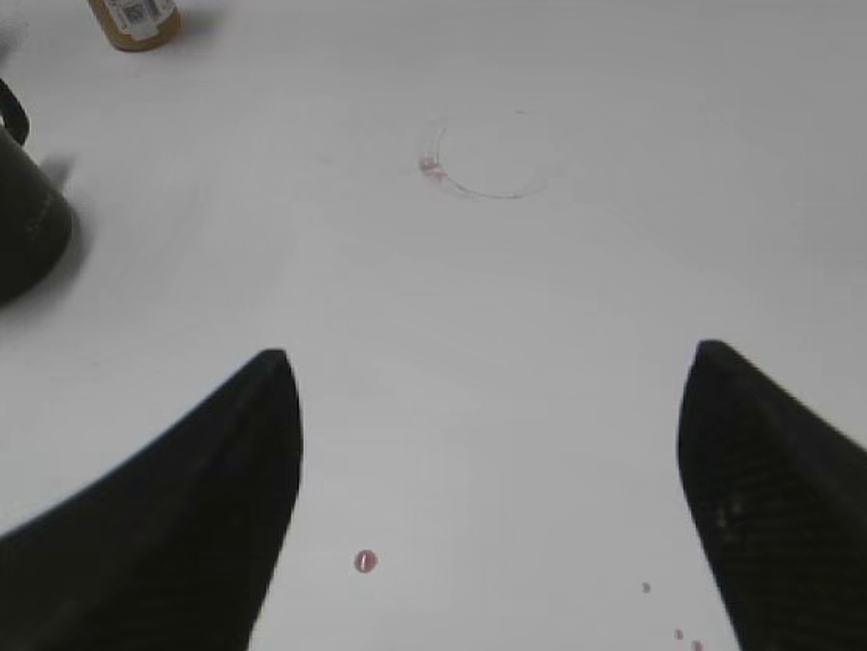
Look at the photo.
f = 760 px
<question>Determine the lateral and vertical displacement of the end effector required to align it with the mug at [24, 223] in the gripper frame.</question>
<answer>It's 8.9 in left and 2.8 in down in the gripper's frame.</answer>
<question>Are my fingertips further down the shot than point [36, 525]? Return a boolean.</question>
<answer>False.</answer>
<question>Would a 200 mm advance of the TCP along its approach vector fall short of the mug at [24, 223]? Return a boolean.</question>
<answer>true</answer>
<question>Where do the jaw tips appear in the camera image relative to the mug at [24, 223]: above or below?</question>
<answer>The jaw tips appear below the mug at [24, 223] in the camera image.</answer>
